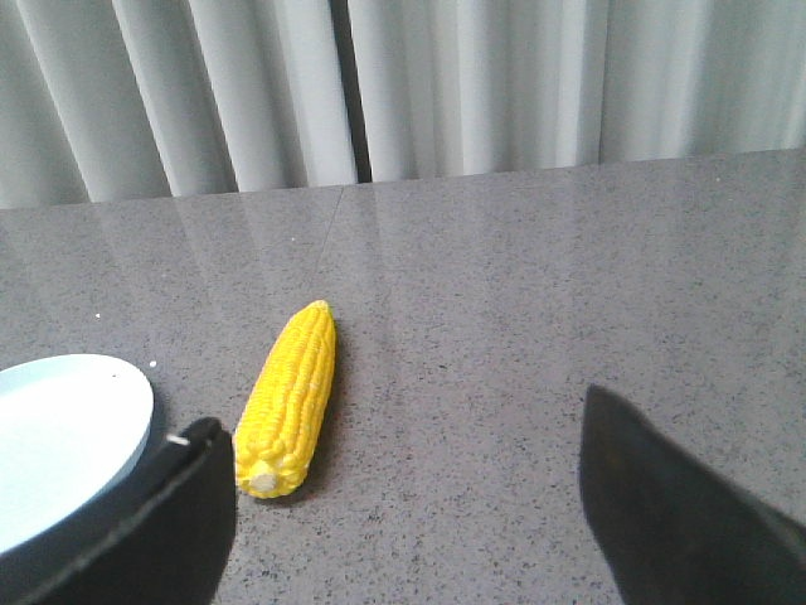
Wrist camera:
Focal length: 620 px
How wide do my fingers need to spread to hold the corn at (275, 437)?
4.6 cm
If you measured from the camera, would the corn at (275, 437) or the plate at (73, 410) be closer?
the corn
